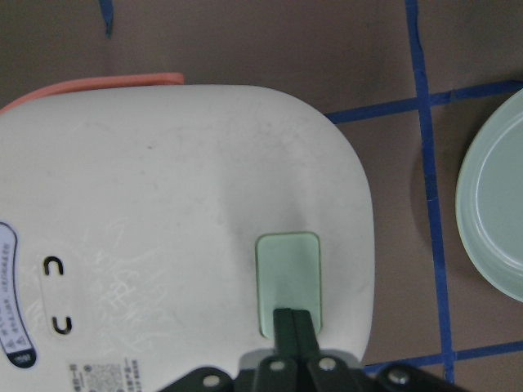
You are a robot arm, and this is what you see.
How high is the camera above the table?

~331 mm.

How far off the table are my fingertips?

~184 mm.

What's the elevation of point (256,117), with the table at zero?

~182 mm.

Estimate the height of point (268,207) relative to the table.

~187 mm.

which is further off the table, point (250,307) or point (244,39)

Point (250,307).

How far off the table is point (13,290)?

~189 mm.

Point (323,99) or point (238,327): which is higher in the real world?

Point (238,327).

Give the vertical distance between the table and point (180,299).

~189 mm.

